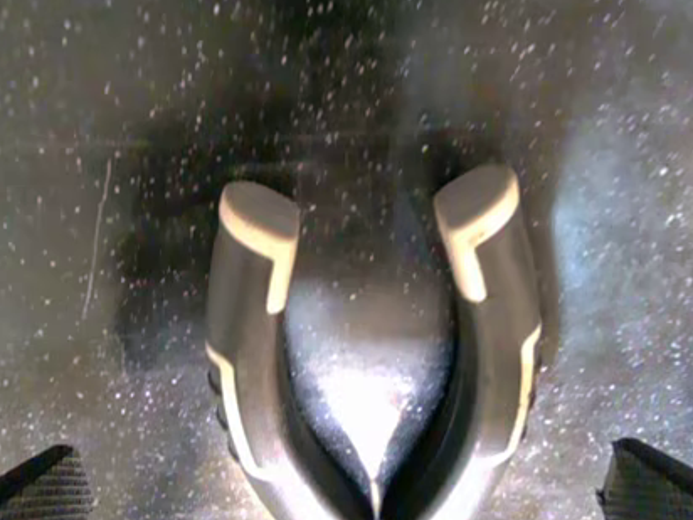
A string stretched from pixel x=118, y=298 to the cream-handled metal pliers at x=498, y=335 would measure 7 centimeters.
The actual distance between pixel x=433, y=504 and pixel x=135, y=44 is close to 10 centimeters.
Pixel x=473, y=273 lies at a distance from pixel x=291, y=248 of about 3 centimeters.
